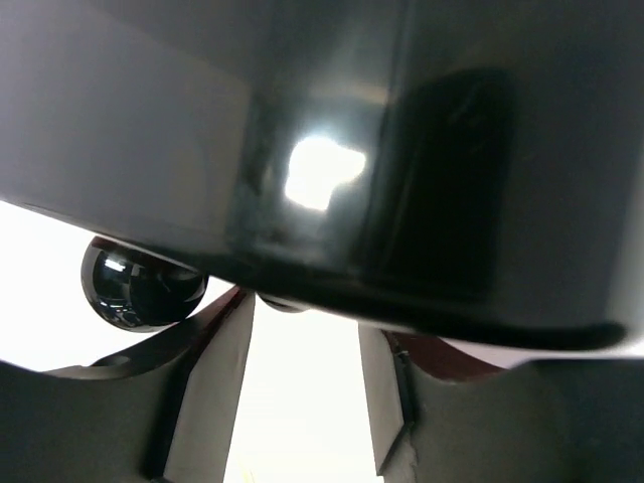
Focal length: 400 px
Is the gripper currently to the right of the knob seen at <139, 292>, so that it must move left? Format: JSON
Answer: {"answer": true}
